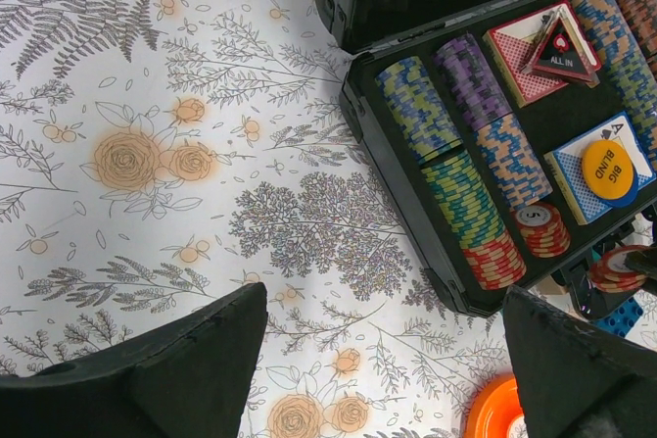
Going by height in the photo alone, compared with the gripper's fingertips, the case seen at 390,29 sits higher.
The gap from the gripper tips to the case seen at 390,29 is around 8.7 inches.
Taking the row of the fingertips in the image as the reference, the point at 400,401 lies below it.
